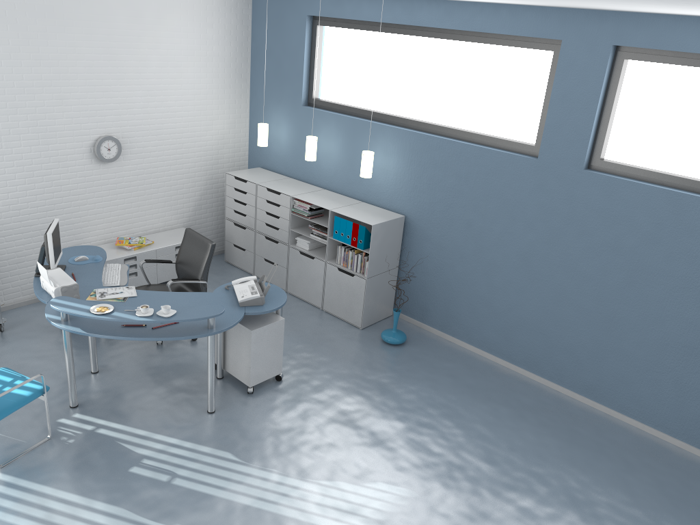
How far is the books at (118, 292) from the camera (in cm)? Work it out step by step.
Endpoints: (95, 294), (136, 290)
True span: about 32.6 cm
Span in the image = sqrt((136 - 95)^2 + (294 - 290)^2) = 41 px
Focal length: about 610 px
Distance = focal length * true span / span in the image = 610 * 32.6 / 41 = 485.0 cm
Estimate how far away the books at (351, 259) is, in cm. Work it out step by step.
Endpoints: (351, 249), (351, 270)
True span: about 22.0 cm
Span in the image = 270 - 249 = 21 px
Distance = focal length * true span / span in the image = 610 * 22.0 / 21 = 639.0 cm
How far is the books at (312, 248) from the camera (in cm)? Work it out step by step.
Endpoints: (296, 246), (325, 247)
True span: about 32.5 cm
Span in the image = sqrt((325 - 296)^2 + (247 - 246)^2) = 29 px
Distance = focal length * true span / span in the image = 610 * 32.5 / 29 = 683.6 cm
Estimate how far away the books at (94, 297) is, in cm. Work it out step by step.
Endpoints: (88, 296), (127, 298)
True span: about 31.6 cm
Span in the image = sqrt((127 - 88)^2 + (298 - 296)^2) = 39 px
Distance = focal length * true span / span in the image = 610 * 31.6 / 39 = 494.3 cm
